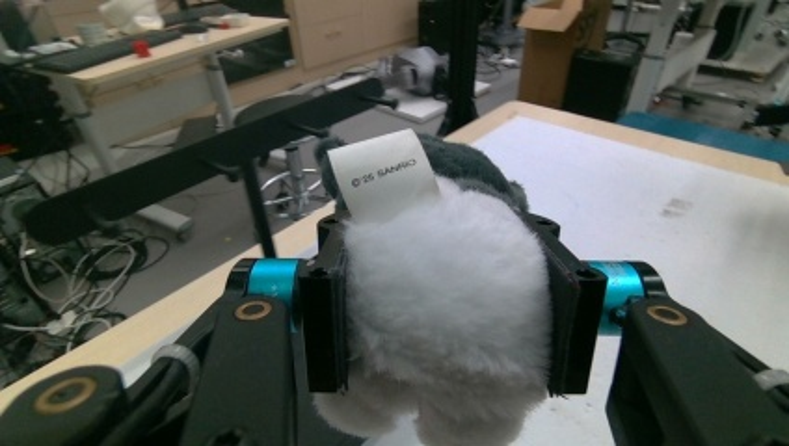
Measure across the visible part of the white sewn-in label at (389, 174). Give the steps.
Physical size ~ 2.1 cm
Opposite edges: (342, 190), (428, 161)
Apparent size = sqrt((428 - 342)**2 + (190 - 161)**2) = 91 px
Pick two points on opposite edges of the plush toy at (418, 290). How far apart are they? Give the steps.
Physical size ~ 4.1 cm
Opposite edges: (348, 277), (549, 314)
Apparent size = sqrt((549 - 348)**2 + (314 - 277)**2) = 204 px
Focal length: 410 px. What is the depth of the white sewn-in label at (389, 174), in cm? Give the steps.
Distance = focal length * physical size / apparent size = 410 * 2.1 / 91 = 9.5 cm
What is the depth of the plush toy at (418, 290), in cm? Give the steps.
Distance = focal length * physical size / apparent size = 410 * 4.1 / 204 = 8.2 cm
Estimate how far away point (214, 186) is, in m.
1.815
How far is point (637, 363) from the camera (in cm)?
6.4
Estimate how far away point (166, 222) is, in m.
1.507
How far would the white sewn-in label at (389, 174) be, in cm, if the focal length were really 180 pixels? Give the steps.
Distance = focal length * physical size / apparent size = 180 * 2.1 / 91 = 4.2 cm
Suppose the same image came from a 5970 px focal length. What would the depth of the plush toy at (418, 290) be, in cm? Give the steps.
Distance = focal length * physical size / apparent size = 5970 * 4.1 / 204 = 120.0 cm
